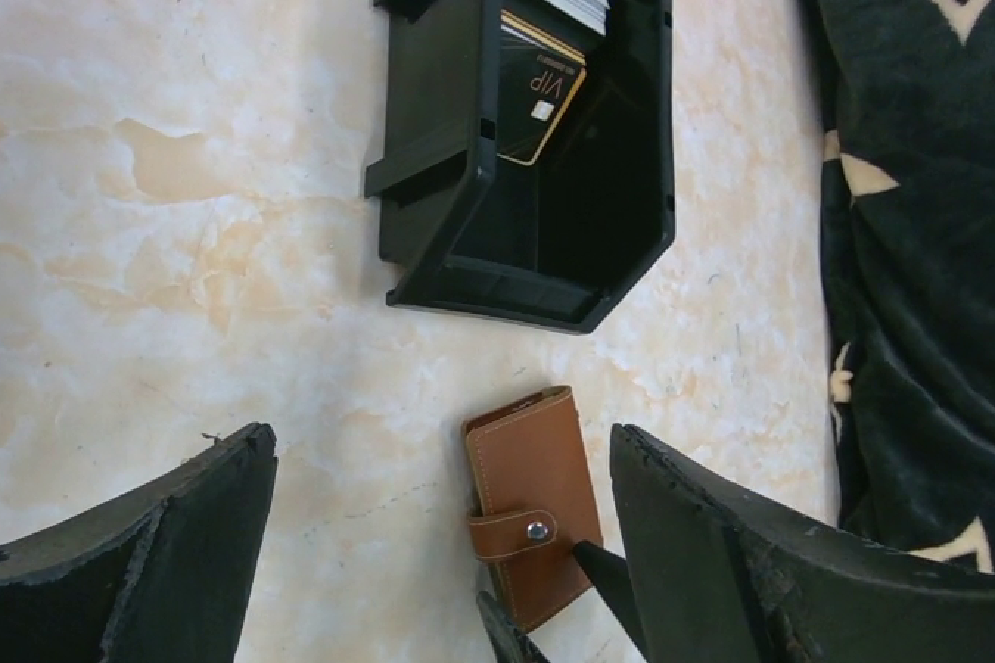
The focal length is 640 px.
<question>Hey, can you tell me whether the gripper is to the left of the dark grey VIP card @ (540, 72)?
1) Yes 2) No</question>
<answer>1)</answer>
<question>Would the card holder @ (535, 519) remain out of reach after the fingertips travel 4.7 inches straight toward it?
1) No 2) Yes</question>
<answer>2)</answer>
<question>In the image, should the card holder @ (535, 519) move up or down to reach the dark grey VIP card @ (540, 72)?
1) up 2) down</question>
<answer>1)</answer>
